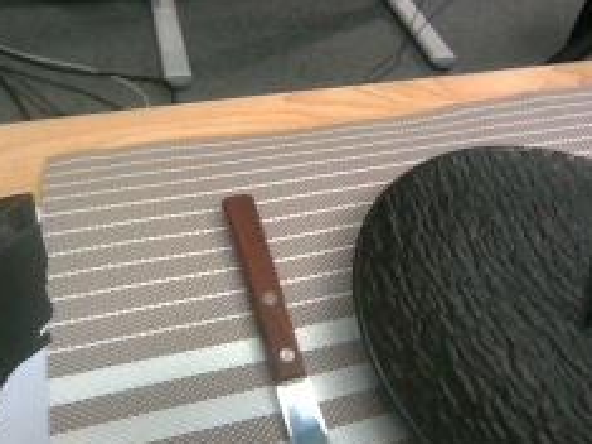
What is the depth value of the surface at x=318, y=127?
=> The depth of the surface at x=318, y=127 is 14.3 inches.
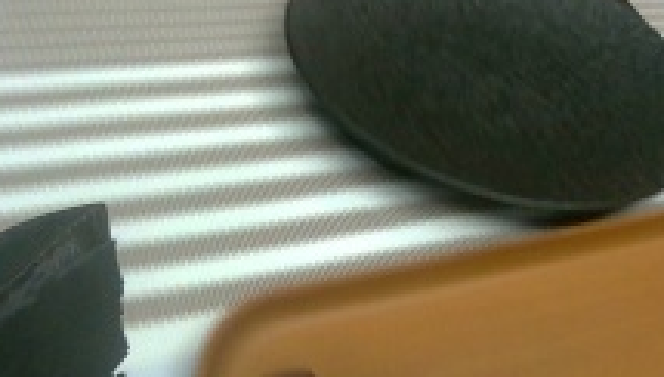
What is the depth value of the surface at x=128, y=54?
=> The depth of the surface at x=128, y=54 is 12.5 inches.
